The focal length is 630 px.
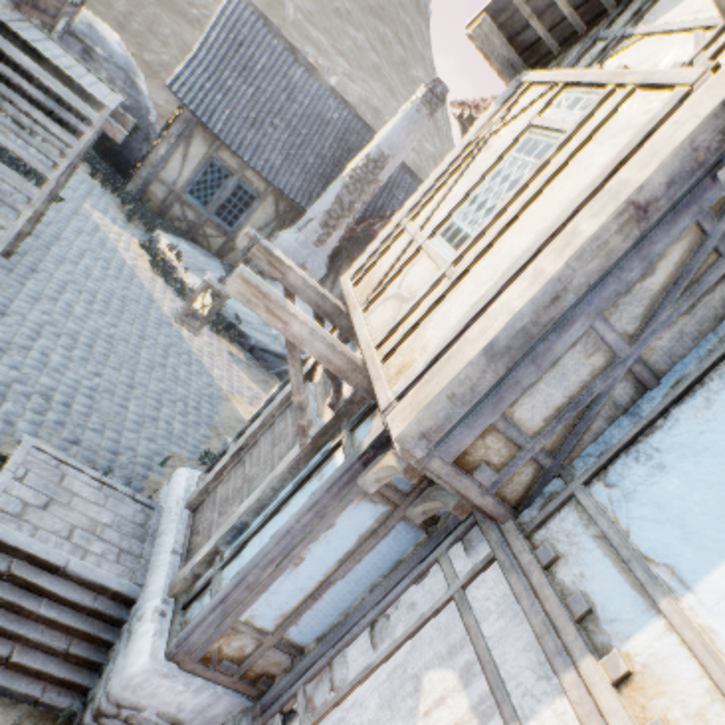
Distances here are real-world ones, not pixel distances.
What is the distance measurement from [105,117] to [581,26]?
7.20 m

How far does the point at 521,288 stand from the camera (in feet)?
13.7

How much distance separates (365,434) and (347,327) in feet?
6.23

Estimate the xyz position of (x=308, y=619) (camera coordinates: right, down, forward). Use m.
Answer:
(-0.48, 2.30, 5.48)

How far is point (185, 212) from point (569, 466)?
55.7ft

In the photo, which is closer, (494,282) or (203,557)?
(494,282)

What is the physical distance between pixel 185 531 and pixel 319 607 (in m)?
2.29

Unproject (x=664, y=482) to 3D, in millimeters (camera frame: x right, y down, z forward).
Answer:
(1922, 759, 3755)

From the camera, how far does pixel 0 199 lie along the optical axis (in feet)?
30.7

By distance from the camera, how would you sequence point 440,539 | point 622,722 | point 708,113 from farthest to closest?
1. point 440,539
2. point 708,113
3. point 622,722

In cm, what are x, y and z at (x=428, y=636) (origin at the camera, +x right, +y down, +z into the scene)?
(50, 208, 453)

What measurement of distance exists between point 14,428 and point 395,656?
5900mm

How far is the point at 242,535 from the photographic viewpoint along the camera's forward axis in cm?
592

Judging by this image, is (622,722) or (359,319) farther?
(359,319)

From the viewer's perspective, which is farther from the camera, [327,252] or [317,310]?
[327,252]

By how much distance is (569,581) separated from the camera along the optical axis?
3.86m

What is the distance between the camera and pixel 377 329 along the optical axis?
5864 mm

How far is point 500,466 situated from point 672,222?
1.92m

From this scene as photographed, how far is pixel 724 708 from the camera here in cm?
273

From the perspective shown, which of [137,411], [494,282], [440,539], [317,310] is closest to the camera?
[494,282]

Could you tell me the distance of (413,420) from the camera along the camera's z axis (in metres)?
4.23

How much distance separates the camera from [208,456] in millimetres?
10809

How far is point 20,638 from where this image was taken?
5599 mm
